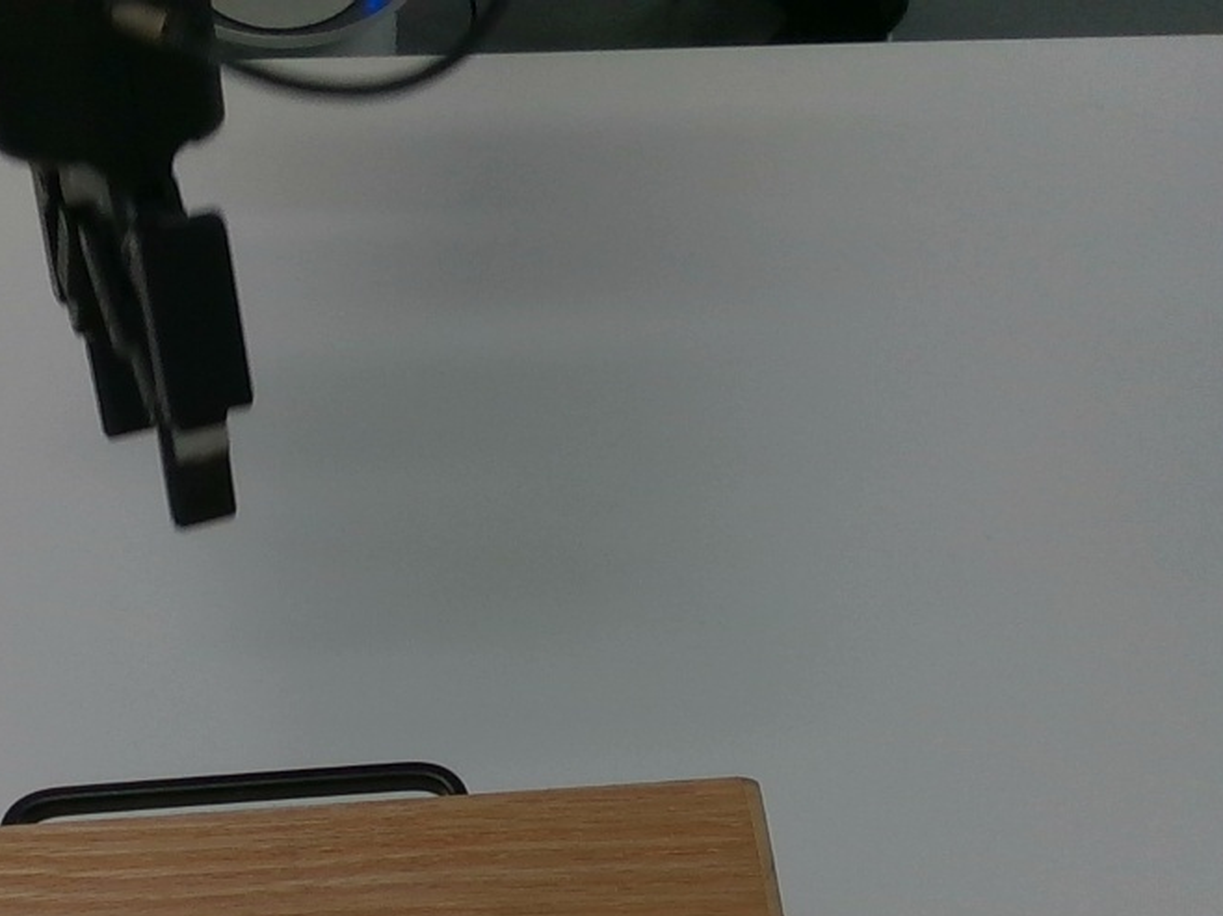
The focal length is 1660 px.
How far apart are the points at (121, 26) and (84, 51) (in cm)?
1.8
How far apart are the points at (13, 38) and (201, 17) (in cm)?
5.7
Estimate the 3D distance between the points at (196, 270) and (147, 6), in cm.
7.6
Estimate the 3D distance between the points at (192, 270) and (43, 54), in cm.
7.5
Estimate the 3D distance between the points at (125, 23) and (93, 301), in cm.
11.6
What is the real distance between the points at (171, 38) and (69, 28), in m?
0.031
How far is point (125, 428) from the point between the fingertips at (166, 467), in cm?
4.2
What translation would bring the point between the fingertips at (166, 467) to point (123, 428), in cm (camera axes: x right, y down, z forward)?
-2.1, -1.8, 3.2
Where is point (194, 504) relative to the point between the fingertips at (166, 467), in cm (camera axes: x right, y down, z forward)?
1.7, 1.8, -4.9
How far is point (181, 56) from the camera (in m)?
0.494
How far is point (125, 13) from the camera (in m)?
0.494
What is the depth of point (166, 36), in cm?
48.7
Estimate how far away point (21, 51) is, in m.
0.483
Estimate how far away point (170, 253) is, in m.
0.484
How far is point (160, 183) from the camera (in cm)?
50.3
